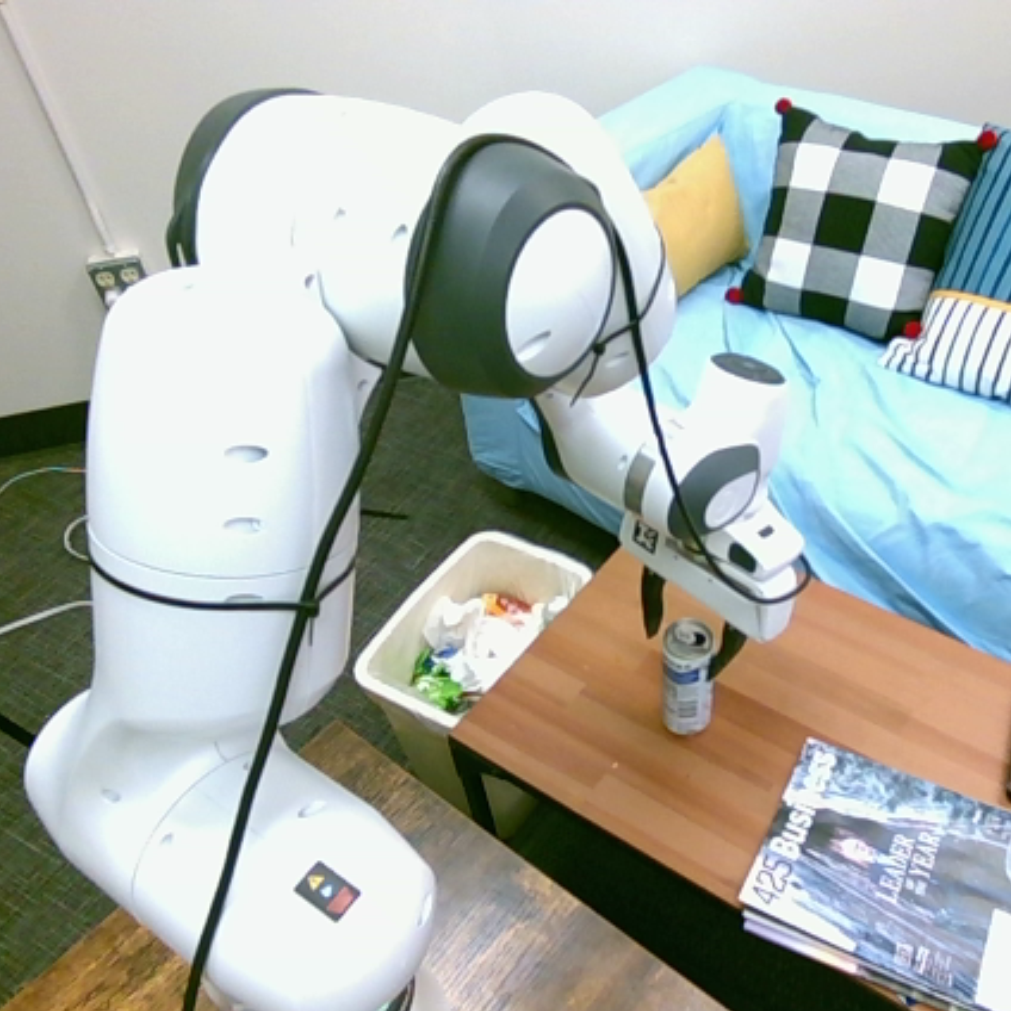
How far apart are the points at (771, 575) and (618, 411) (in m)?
0.215
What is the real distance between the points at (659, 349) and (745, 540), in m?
0.310
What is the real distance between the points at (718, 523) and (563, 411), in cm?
15.7
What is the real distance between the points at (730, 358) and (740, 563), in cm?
18.5
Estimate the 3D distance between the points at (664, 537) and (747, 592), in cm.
10.8
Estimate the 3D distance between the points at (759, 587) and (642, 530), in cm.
15.4
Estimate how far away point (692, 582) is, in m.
0.941
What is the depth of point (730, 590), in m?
0.907
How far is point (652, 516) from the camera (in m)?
0.772
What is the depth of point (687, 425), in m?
0.764
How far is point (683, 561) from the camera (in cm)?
93.9
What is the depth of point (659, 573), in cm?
98.3
